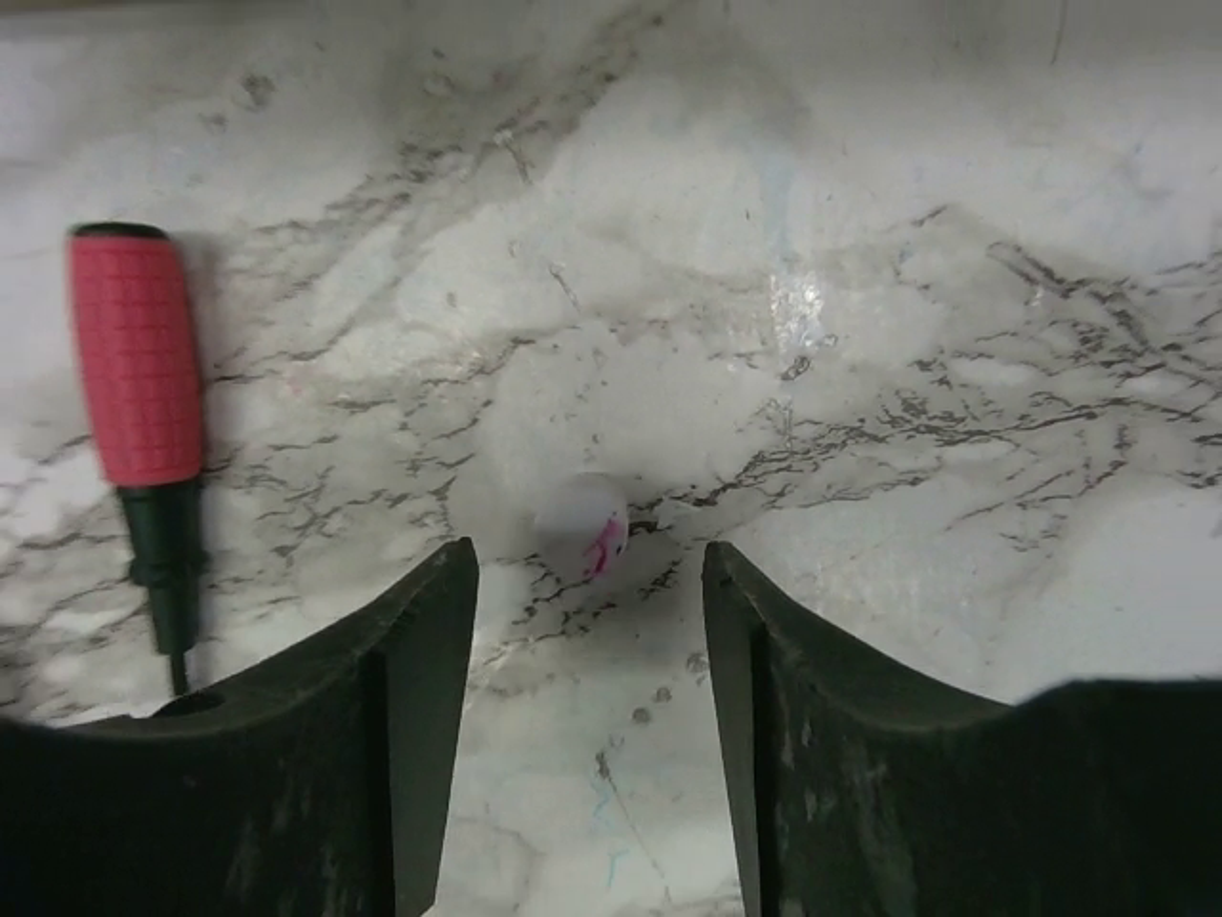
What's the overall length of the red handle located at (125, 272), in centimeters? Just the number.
5.5
